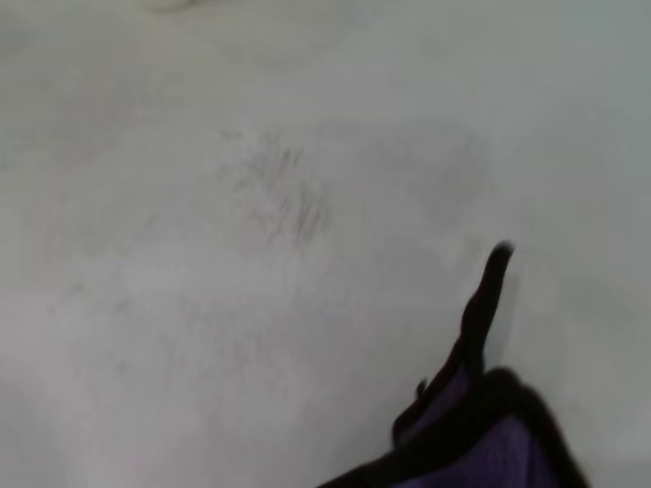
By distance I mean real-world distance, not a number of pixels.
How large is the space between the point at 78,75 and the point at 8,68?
3.8cm

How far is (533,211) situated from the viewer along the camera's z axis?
11.87 inches

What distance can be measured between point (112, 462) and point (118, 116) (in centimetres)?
16.6

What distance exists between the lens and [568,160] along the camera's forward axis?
1.026ft

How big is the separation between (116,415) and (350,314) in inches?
4.16

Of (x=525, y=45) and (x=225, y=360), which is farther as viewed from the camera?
(x=525, y=45)

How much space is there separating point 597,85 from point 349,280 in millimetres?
173

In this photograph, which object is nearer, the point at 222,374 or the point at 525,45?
the point at 222,374

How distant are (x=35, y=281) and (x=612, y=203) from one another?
0.890 ft

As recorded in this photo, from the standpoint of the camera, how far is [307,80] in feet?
1.059

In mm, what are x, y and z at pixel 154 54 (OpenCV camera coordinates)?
(-93, -100, 324)

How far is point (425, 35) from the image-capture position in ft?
1.098

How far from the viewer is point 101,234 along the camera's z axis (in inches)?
11.25

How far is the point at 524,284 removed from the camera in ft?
0.930

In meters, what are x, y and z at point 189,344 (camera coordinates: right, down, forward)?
(-0.061, 0.042, 0.266)

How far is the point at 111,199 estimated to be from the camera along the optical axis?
11.53 inches

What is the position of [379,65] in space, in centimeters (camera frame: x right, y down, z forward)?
(2.5, -9.6, 32.9)

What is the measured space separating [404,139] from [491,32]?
84mm

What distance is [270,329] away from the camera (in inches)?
10.67

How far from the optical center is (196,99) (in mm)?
315
